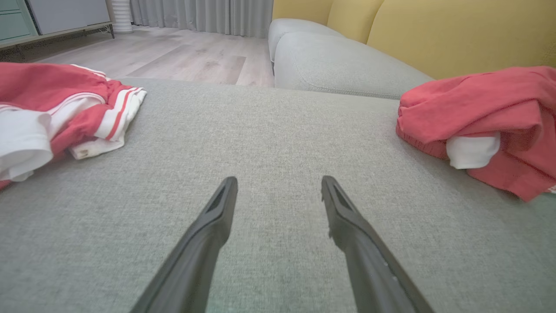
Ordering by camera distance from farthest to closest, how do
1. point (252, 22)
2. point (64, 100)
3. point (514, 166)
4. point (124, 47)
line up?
point (252, 22), point (124, 47), point (64, 100), point (514, 166)

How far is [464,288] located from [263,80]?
5.457 feet

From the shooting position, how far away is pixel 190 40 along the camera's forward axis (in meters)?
2.517

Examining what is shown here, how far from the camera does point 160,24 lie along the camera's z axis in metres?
3.072

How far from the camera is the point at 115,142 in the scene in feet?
0.653

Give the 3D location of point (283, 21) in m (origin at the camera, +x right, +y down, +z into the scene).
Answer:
(0.052, -1.466, 2.111)

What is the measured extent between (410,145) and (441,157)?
3.5 cm

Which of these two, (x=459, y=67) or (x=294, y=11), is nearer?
(x=459, y=67)

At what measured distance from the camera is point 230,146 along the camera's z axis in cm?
21.8

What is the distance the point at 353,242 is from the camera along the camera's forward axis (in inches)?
2.91

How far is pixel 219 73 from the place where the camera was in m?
1.632

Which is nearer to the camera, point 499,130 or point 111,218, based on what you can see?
point 111,218

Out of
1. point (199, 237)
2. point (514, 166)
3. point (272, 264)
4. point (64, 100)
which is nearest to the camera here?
point (199, 237)

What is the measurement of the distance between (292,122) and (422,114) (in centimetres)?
14.2

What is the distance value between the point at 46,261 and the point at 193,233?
0.127 metres

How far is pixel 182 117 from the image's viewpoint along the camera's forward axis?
25.6 centimetres

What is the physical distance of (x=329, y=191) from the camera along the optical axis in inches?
3.79

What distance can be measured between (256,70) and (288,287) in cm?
190.3

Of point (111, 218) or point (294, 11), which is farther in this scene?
point (294, 11)

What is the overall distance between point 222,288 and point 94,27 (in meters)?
2.882

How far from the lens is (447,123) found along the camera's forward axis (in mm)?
197

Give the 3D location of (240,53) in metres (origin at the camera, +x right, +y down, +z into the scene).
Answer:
(-0.400, -1.195, 2.235)

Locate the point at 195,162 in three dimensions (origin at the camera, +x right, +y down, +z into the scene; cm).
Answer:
(-7.6, -0.4, 19.4)
